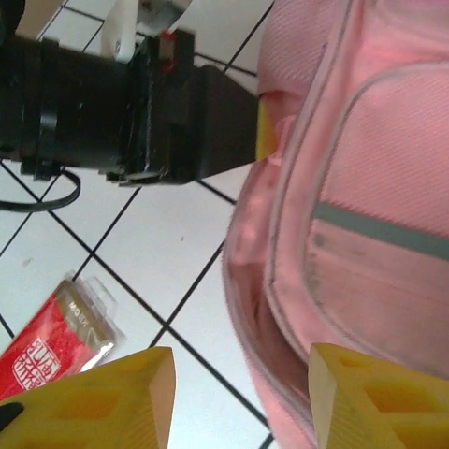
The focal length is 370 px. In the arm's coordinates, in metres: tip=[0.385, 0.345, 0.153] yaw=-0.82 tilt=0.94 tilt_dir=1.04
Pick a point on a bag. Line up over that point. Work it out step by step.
Bag: at (378, 242)
Spot straight below the gripper: (307, 376)
Gap right in the image: about 0.038 m
Gap up in the image: about 0.056 m
Image right, in the arm's axes = (cos(yaw), sin(yaw)) = (cos(-0.82), sin(-0.82)) = (0.682, -0.731)
Image up, in the arm's axes = (-sin(yaw), cos(yaw)) = (0.731, 0.682)
Move = gap right * image right + gap up * image up = 0.038 * (0.682, -0.731) + 0.056 * (0.731, 0.682) = (0.067, 0.010) m
Goal = tip + move = (0.385, 0.345) + (0.067, 0.010) = (0.452, 0.355) m
Length of the move = sqrt(0.067^2 + 0.010^2) = 0.068 m
Already lined up (within 0.02 m)? 0.068 >= 0.02, so no
